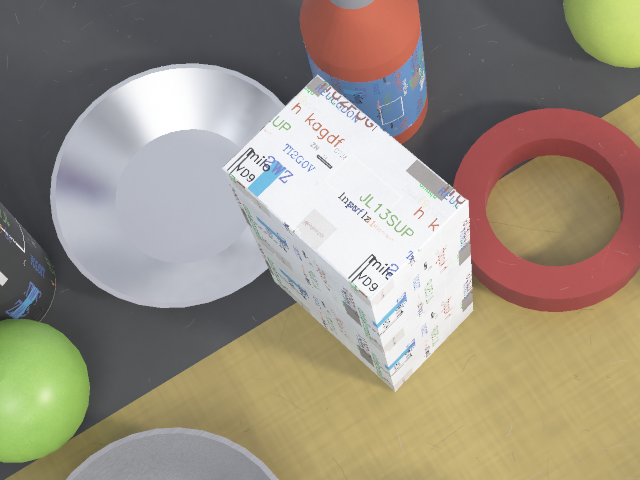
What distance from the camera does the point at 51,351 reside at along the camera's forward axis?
727 mm

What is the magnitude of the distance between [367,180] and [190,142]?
225 millimetres

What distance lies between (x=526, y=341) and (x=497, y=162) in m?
0.101

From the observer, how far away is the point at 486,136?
77.9 centimetres

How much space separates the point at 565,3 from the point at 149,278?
0.283 metres

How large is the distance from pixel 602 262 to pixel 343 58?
179 millimetres

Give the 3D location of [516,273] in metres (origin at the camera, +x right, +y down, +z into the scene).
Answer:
(0.107, 0.018, 0.750)

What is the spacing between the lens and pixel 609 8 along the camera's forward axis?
2.476 ft

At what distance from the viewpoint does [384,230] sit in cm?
61.4

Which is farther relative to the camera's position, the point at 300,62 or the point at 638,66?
the point at 300,62

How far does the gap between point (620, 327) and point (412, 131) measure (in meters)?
0.164

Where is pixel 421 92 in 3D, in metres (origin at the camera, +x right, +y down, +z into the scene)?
(0.057, -0.083, 0.781)

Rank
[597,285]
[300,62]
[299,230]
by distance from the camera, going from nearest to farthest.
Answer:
[299,230]
[597,285]
[300,62]

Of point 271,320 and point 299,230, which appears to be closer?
point 299,230

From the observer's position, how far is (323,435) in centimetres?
75.6

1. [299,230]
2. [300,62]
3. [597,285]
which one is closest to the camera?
[299,230]

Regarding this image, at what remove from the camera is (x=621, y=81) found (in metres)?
0.808

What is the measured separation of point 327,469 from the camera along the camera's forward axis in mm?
749

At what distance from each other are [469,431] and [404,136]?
0.578ft

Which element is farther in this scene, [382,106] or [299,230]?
[382,106]

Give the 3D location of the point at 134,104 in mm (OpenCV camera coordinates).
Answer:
(-110, -81, 821)

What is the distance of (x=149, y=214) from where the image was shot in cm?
80.9

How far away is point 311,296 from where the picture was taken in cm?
72.5
